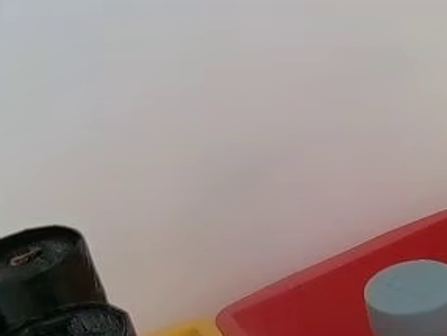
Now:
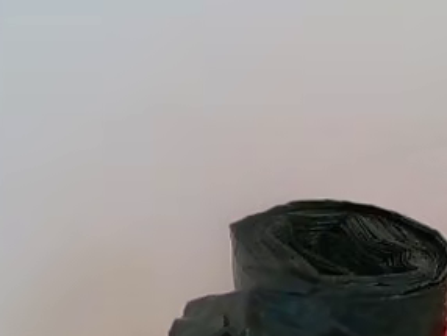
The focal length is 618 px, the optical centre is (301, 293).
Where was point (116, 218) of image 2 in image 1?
[105, 117]
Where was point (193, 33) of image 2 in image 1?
out of view
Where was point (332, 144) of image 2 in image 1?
[299, 62]
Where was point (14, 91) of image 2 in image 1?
[17, 0]
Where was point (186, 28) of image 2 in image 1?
out of view
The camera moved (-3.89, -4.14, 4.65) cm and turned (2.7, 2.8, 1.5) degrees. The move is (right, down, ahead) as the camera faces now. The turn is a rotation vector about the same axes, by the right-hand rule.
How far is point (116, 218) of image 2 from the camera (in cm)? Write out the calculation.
Match in image 1: (105, 117)
Lens distortion: small
Without the rotation = (105, 117) rotated by (-2.7, -2.8, -1.5) degrees = (70, 151)
Shift in y = 151 - 218 = -67 px
Pixels from centre = 151 - 293 = -142 px
Depth = (focal length * move down - pixels from centre * move ahead) / shift = (618 * (-4.14) - (-142) * 4.65) / (-67) = (-2558.52 - (-660.3)) / (-67) = -1898.22 / (-67) = 28.3 cm
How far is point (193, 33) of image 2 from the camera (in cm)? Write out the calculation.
Match in image 1: out of view, so can't triangulate
Depth by eye: about 26.9 cm
